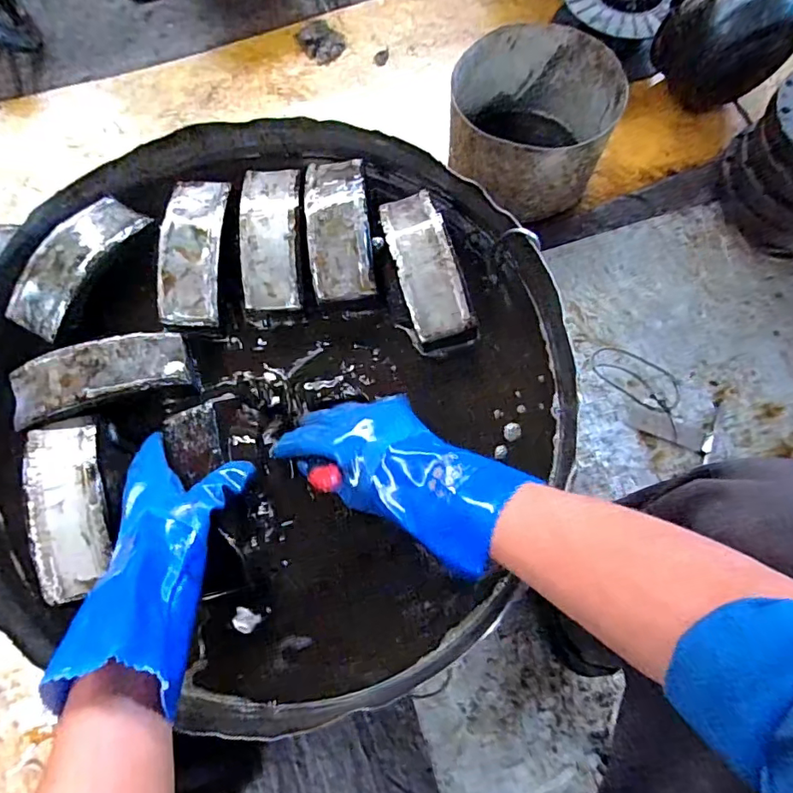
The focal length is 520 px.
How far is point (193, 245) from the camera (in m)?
0.51
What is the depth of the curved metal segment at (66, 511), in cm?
45.0
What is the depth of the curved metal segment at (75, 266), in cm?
51.5
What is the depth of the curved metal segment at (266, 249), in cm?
53.2
